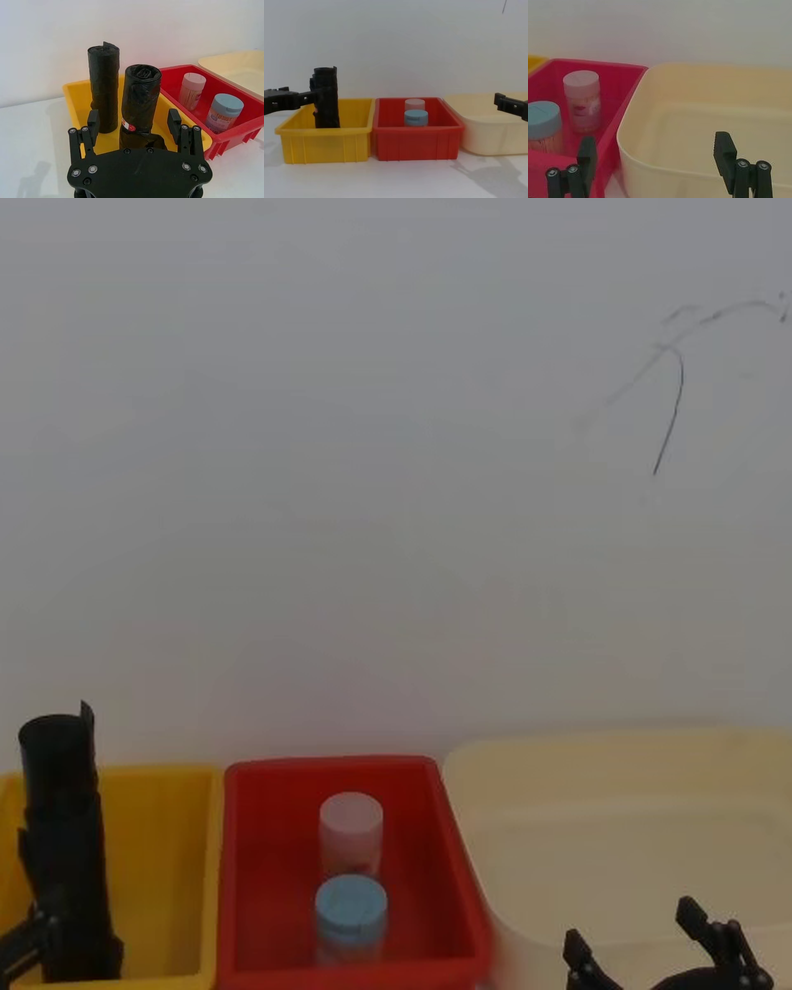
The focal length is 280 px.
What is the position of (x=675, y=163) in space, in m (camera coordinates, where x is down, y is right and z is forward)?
(0.083, 0.020, 0.375)

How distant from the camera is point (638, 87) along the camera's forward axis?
14.65 inches

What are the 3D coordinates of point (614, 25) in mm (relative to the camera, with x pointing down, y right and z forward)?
(-135, -83, 509)

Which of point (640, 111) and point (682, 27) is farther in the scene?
point (682, 27)

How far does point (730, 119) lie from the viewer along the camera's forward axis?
45.5 cm

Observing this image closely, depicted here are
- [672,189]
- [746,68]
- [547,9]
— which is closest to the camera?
[672,189]

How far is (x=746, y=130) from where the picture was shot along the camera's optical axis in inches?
17.12

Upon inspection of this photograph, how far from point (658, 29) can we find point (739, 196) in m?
0.40

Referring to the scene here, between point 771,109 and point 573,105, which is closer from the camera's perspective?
point 573,105

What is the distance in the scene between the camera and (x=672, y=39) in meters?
0.50

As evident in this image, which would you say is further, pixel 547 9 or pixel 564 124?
pixel 547 9

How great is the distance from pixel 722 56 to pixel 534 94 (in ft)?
1.05

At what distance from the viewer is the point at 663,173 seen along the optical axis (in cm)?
24.0

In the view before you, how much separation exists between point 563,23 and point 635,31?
143 millimetres

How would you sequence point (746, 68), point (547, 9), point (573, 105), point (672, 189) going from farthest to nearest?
point (547, 9) > point (746, 68) > point (573, 105) > point (672, 189)

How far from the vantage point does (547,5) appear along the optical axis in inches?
20.14

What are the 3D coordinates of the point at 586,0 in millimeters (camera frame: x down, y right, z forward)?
(-179, -134, 495)

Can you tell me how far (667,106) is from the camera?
0.47 metres

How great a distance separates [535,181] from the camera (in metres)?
0.30

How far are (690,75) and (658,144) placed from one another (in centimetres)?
12.9

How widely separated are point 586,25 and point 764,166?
44.9 cm

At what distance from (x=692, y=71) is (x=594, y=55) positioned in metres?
0.20

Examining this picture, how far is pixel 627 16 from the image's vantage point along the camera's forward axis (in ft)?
1.63
